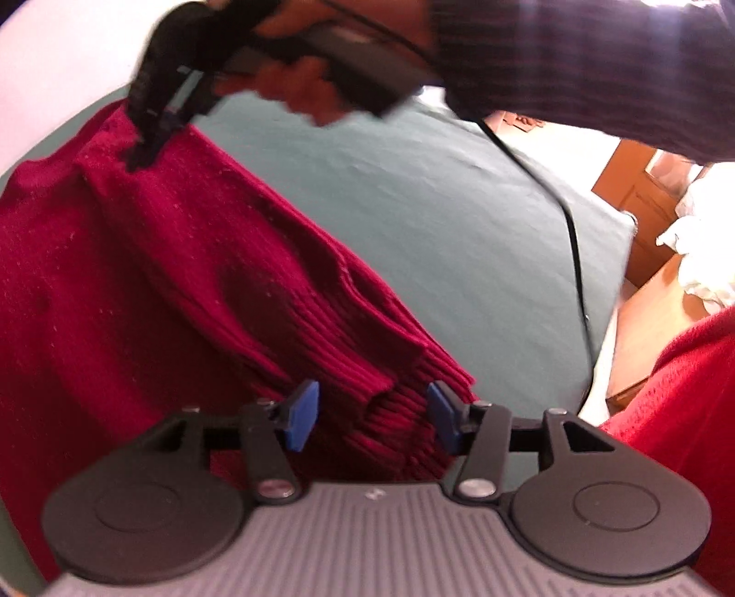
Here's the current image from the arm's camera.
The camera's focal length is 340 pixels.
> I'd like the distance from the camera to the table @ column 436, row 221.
about 0.248 metres
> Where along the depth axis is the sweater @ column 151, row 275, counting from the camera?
about 0.185 metres
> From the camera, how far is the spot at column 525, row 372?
about 0.188 metres
